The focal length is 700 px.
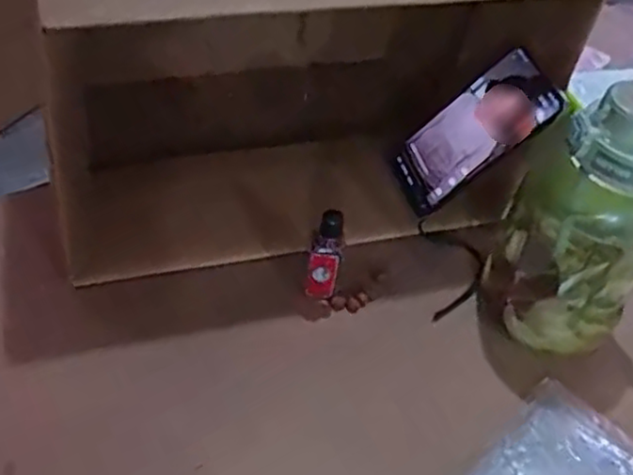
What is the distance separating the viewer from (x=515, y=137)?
23.42 inches

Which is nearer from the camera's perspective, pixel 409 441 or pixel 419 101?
pixel 409 441

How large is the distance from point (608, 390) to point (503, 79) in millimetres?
261

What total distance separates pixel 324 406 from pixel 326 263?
132 millimetres

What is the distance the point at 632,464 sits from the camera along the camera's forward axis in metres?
0.53

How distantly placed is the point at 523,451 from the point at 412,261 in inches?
7.36

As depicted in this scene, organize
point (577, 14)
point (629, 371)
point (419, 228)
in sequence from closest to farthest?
point (577, 14) < point (629, 371) < point (419, 228)

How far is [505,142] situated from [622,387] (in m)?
0.21

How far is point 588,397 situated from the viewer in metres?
0.57

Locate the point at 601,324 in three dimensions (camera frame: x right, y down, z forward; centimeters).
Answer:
(20.9, 6.3, 54.9)

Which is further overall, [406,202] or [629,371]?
[406,202]

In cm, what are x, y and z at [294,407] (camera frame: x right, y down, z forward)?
(-2.0, 14.4, 60.9)

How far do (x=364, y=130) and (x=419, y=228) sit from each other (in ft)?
0.41

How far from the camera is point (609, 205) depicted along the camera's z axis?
52.2 centimetres

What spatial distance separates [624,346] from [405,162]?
0.768 feet

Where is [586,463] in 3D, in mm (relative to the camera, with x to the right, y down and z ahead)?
(186, 156, 521)

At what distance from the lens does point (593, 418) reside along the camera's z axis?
550 mm

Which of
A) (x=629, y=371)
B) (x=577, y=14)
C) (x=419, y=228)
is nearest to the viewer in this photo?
(x=577, y=14)

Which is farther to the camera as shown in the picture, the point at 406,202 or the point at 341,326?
the point at 406,202

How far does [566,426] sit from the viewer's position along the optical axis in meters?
0.54

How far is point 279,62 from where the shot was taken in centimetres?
76.0

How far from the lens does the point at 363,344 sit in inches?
23.74

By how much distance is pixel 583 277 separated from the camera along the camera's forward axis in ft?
1.83
